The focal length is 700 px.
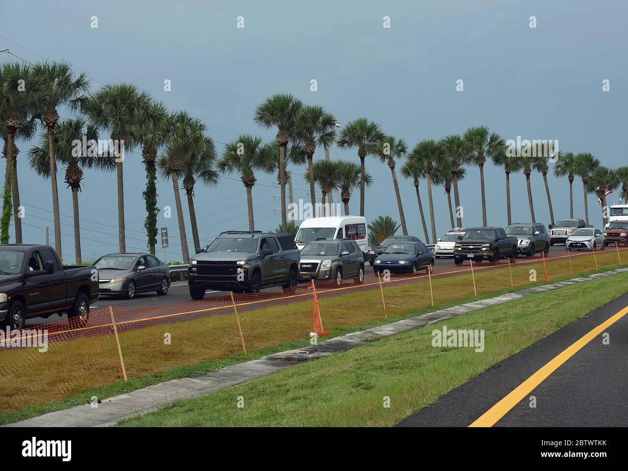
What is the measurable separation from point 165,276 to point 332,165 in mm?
47274

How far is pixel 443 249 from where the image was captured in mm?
46435

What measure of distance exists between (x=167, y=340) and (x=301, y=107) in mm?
44169

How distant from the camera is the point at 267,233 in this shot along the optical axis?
78.3 feet

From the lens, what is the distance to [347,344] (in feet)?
48.6

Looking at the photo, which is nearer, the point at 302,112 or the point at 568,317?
the point at 568,317

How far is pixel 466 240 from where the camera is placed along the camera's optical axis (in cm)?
3987

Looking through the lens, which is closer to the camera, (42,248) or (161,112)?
(42,248)

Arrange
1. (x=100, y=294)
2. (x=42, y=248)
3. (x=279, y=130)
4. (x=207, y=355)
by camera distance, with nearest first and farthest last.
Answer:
(x=207, y=355) → (x=42, y=248) → (x=100, y=294) → (x=279, y=130)

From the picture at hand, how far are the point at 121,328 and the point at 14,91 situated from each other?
30348 mm

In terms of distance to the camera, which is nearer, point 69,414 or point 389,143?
point 69,414

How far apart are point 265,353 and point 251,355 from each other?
380mm

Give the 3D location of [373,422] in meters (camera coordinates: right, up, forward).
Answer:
(0.56, -1.76, 6.58)

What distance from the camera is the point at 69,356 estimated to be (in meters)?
12.0

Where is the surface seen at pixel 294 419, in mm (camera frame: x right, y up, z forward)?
(-191, -1854, 7035)

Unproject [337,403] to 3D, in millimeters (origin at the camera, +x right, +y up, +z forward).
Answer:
(259, -1822, 7574)

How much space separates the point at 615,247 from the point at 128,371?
55085mm

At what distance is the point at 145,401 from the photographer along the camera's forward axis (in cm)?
950

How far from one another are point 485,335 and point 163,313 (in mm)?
7967

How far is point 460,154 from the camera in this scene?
79.6m

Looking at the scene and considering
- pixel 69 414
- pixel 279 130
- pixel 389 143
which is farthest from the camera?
pixel 389 143

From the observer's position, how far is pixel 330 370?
10437mm

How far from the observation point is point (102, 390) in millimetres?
10032
